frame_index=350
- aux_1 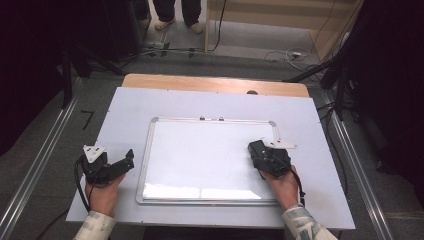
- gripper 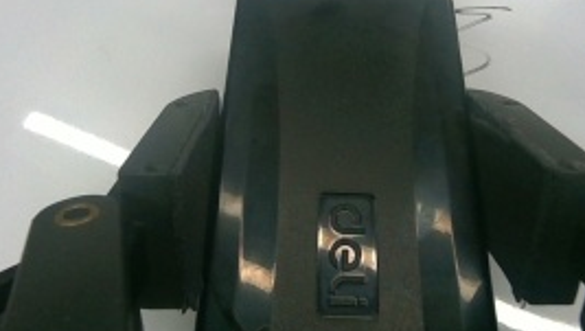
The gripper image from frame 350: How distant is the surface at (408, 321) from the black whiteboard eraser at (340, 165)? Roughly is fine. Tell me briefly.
Just about 0.03 meters.
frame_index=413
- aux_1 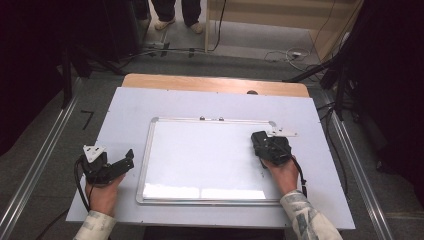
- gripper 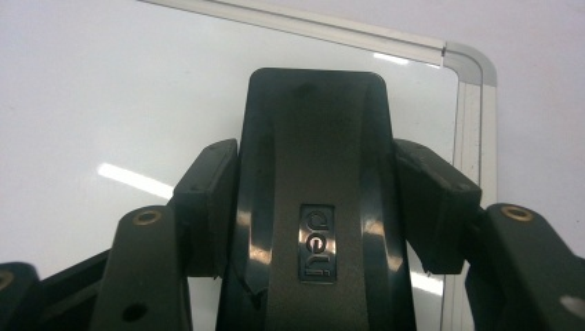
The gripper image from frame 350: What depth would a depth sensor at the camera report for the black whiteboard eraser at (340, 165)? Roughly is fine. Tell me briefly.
Approximately 0.08 meters.
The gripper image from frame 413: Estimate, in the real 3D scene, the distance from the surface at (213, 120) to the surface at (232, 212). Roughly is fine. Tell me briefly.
roughly 0.07 meters
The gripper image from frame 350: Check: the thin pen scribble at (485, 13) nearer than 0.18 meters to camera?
Yes
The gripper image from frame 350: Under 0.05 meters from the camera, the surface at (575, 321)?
No
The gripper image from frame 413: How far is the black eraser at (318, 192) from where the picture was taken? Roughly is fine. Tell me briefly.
0.08 meters from the camera.
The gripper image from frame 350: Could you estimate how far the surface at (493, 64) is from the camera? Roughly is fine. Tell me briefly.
I'd say 0.13 meters.
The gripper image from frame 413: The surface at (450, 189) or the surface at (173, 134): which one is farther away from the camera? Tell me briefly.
I think the surface at (173, 134).
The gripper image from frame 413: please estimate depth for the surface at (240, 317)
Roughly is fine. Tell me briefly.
Around 0.07 meters.
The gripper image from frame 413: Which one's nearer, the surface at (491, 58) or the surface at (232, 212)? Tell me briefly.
the surface at (232, 212)
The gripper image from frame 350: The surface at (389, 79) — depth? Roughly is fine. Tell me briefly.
Maybe 0.09 meters.
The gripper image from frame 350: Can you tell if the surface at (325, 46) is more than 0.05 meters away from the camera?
Yes
